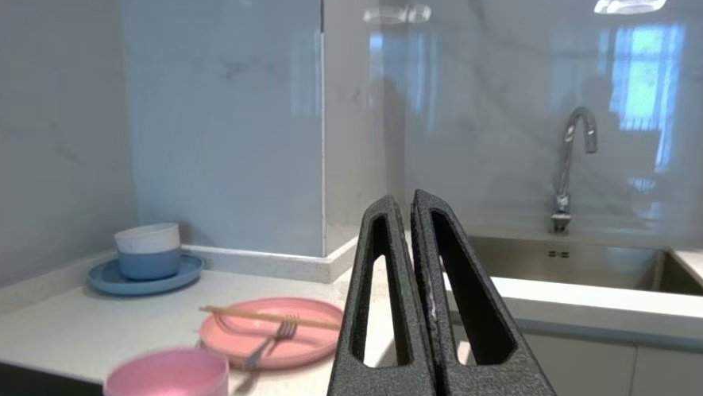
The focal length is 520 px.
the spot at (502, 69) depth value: 139.4 cm.
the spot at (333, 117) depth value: 96.0 cm.
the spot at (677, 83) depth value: 125.4 cm.
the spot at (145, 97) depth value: 104.6 cm.
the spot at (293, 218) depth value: 98.4 cm.
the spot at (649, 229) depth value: 133.4 cm.
